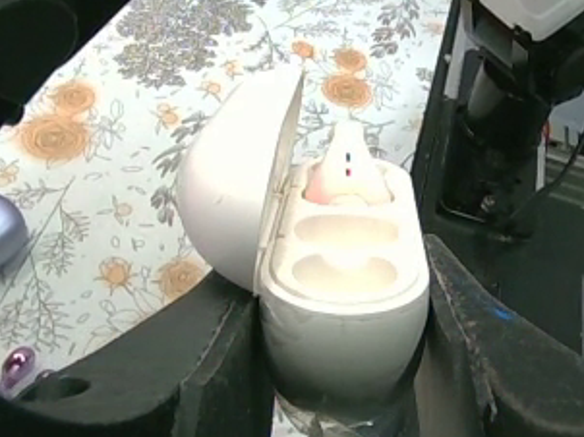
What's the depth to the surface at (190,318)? 101 mm
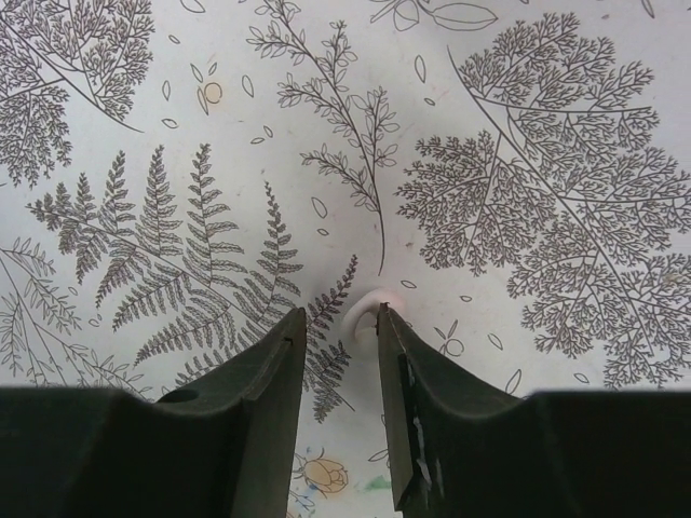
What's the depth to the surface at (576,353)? 151 mm
